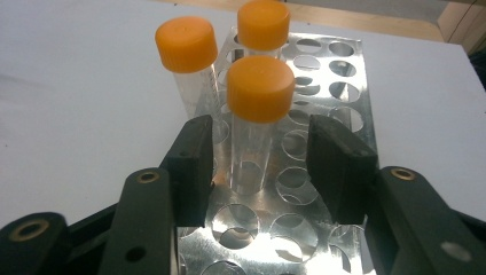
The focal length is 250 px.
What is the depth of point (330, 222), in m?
0.103
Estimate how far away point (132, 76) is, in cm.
27.3
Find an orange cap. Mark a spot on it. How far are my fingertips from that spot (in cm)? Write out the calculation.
Where the fingertips would meet: at (262, 151), depth ~ 11.2 cm
Orange cap: at (185, 34), depth ~ 8.4 cm
Ahead = object depth - fingertip depth = 8.4 - 11.2 = -2.8 cm
Right of the fingertips ~ -2.8 cm
Down from the fingertips ~ -4.1 cm
Total distance = sqrt(ahead**2 + right**2 + down**2) = sqrt((-2.8)**2 + (-2.8)**2 + (-4.1)**2) = 5.7 cm
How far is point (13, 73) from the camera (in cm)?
27.1
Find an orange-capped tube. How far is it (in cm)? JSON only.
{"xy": [260, 76], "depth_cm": 6.6}
